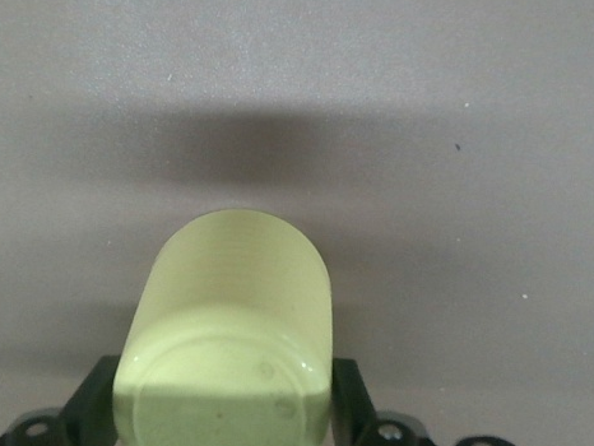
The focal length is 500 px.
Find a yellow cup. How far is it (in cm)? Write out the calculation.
Pixel: (223, 379)
Opposite edges: (121, 357), (330, 357)
Size in pixels = 330 - 121 = 209 px
Physical size: about 5.7 cm
Depth = focal length * physical size / size in pixels = 500 * 5.7 / 209 = 13.6 cm
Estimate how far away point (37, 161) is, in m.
0.194
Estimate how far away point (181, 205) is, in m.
0.197
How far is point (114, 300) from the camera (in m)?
0.204
